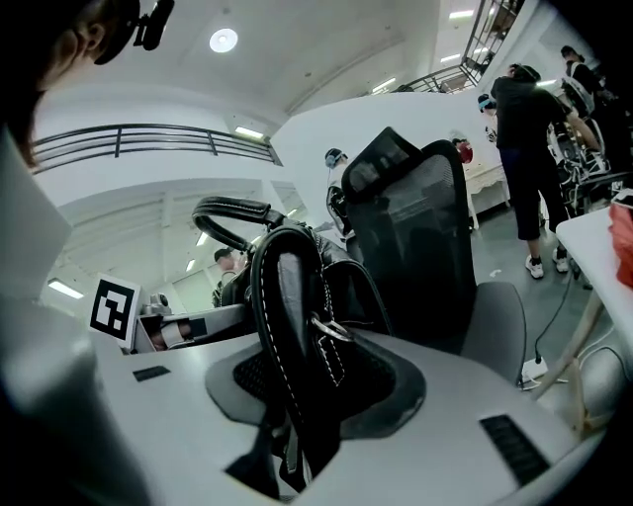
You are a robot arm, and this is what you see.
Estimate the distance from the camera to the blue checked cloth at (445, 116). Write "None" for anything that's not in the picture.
None

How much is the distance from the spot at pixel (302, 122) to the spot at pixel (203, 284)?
5.86 m

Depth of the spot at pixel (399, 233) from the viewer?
0.50 m

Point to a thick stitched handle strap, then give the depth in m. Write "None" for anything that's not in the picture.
(281, 325), 0.08 m

